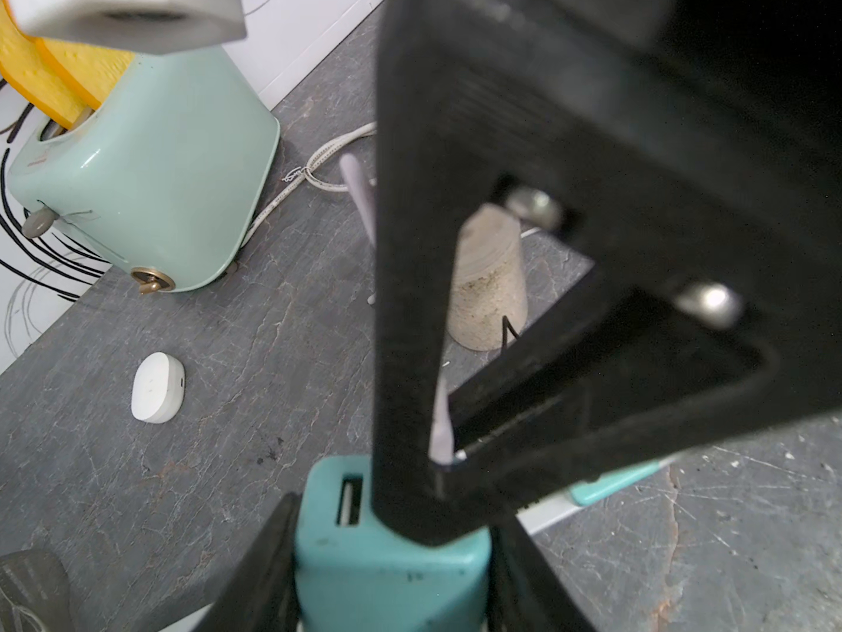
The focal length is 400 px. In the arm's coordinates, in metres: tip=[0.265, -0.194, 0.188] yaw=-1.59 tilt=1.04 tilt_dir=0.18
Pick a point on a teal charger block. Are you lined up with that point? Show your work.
Teal charger block: at (380, 586)
Spot straight below the gripper: (391, 505)
Error right in the image: about 0.005 m (measured in the arm's xy plane; from this camera angle, the point appears left of the landing spot)
Error up in the image: about -0.013 m
Image right, in the arm's axes = (cos(yaw), sin(yaw)) = (cos(-1.59), sin(-1.59)) = (-0.019, -1.000)
Image up, in the arm's axes = (-sin(yaw), cos(yaw)) = (1.000, -0.019)
Move = error right * image right + error up * image up = 0.005 * (-0.019, -1.000) + (-0.013) * (1.000, -0.019) = (-0.013, -0.005) m
Target = tip + move = (0.265, -0.194) + (-0.013, -0.005) = (0.252, -0.199) m
Distance to move = sqrt((-0.013)^2 + (-0.005)^2) = 0.014 m
Lined up (within 0.02 m)? 0.014 < 0.02, so yes
